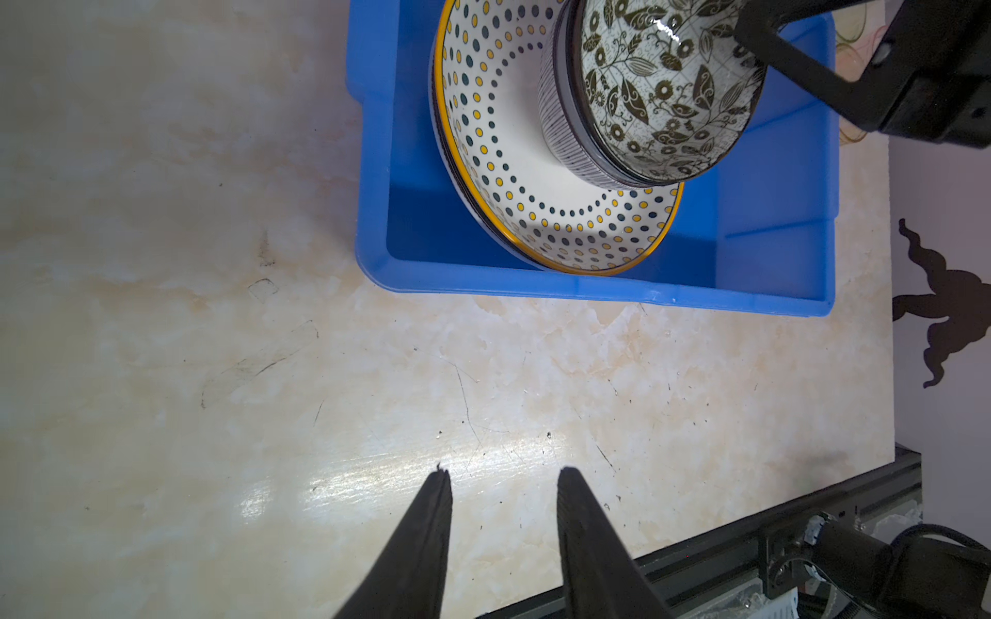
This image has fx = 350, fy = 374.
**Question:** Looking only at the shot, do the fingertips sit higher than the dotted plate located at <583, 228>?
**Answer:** No.

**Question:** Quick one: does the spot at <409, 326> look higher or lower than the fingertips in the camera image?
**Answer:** In the camera image, the spot at <409, 326> appears higher than the fingertips.

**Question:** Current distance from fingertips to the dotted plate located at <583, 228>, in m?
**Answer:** My estimate: 0.202 metres.

